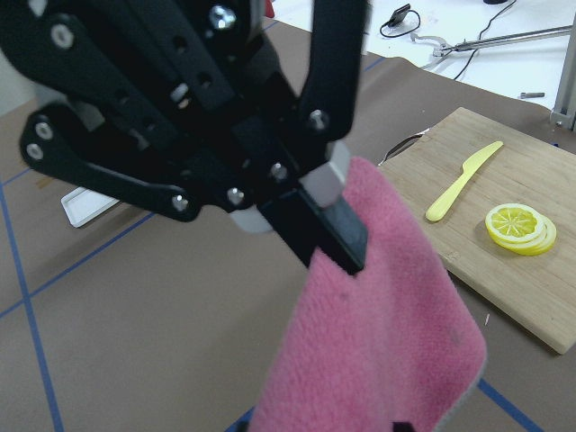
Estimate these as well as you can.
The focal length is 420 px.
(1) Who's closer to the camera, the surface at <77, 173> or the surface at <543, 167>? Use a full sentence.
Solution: For the surface at <77, 173> versus the surface at <543, 167>, closer to the camera is the surface at <77, 173>.
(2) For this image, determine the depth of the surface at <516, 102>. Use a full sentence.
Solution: The photo places the surface at <516, 102> at a depth of 65.8 centimeters.
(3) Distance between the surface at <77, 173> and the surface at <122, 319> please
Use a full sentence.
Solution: The distance separating the surface at <77, 173> and the surface at <122, 319> is roughly 50.1 centimeters.
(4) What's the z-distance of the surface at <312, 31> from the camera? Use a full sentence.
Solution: By my estimate, the surface at <312, 31> is 10.6 centimeters from the camera.
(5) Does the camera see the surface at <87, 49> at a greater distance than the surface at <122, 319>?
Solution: No.
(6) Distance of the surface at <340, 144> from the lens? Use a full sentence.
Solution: The depth at the surface at <340, 144> is 13.2 centimeters.
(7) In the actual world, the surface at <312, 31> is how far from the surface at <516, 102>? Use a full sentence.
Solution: The surface at <312, 31> and the surface at <516, 102> sit about 66.8 centimeters from each other.
